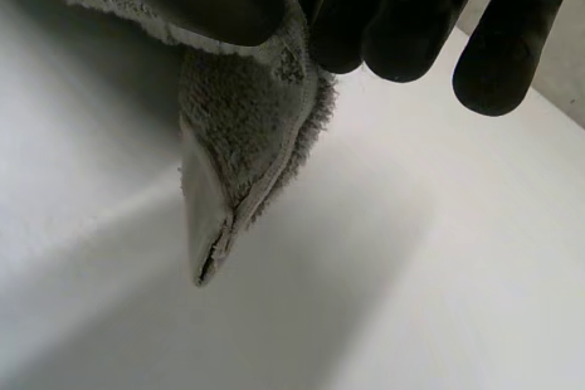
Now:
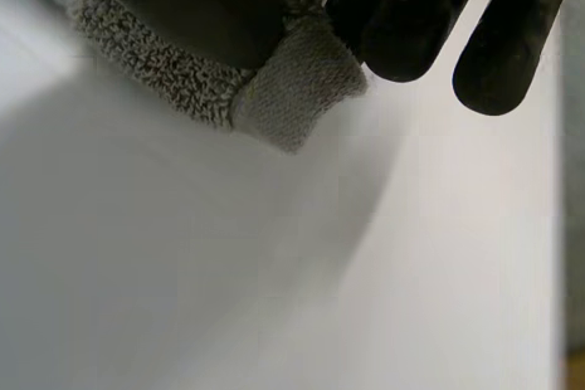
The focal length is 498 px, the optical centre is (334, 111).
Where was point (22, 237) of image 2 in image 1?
out of view
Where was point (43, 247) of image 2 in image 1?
out of view
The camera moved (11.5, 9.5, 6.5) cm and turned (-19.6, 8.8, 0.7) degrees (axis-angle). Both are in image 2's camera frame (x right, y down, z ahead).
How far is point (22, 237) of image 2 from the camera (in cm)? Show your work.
Same point in image 1: out of view, so can't triangulate
Depth by eye ~ 13.2 cm
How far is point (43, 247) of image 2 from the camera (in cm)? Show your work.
Same point in image 1: out of view, so can't triangulate
Depth by eye ~ 13.4 cm
